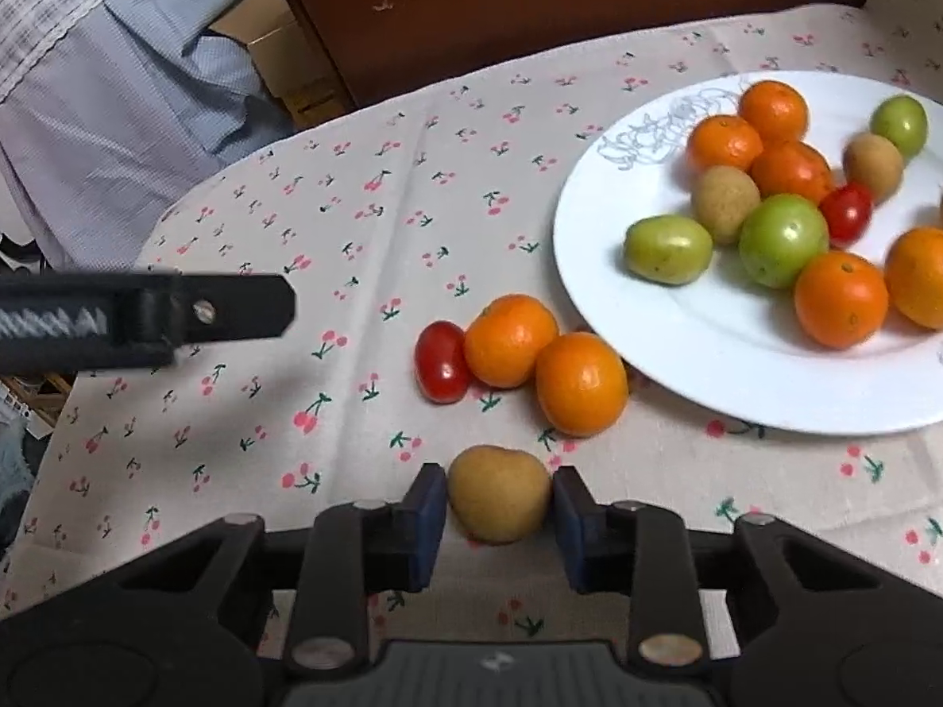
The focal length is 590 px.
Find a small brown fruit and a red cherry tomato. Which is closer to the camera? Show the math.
Small brown fruit: pixel (499, 492), depth ≈ 14.0 cm
Red cherry tomato: pixel (441, 361), depth ≈ 20.5 cm
Comparison: 14.0 < 20.5
Closer: small brown fruit
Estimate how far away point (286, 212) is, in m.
0.35
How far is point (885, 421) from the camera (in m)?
0.14
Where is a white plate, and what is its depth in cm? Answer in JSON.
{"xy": [757, 378], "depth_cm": 16.2}
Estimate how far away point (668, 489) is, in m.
0.16
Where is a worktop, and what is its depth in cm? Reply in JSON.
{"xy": [361, 249], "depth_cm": 28.9}
